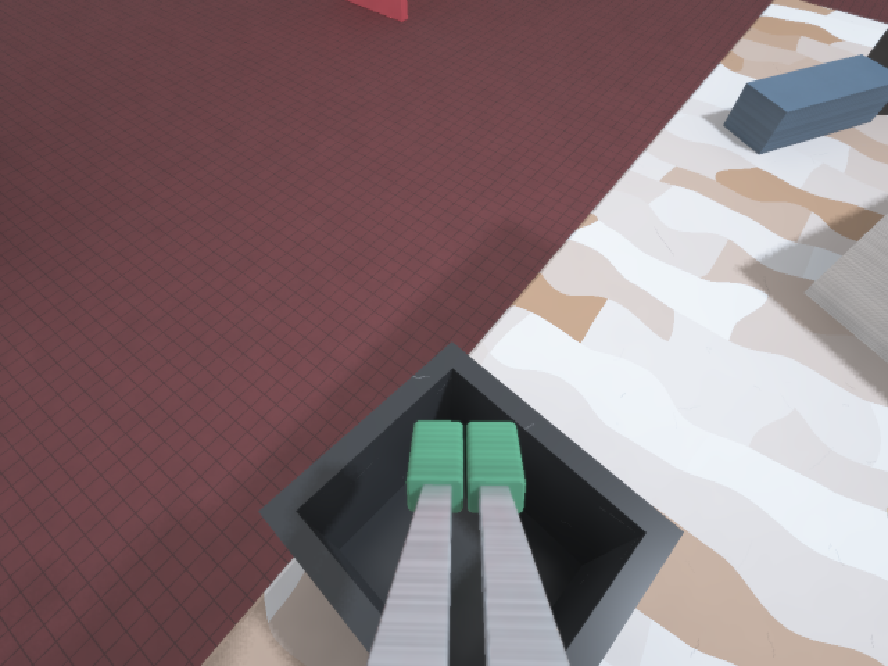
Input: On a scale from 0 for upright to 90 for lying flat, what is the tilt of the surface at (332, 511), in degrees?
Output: 0°
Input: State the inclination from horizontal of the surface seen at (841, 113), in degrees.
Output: 90°
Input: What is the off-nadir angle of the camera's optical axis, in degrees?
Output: 33°
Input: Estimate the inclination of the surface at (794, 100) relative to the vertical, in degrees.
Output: 90°
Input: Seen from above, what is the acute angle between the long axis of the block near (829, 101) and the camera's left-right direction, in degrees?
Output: 22°
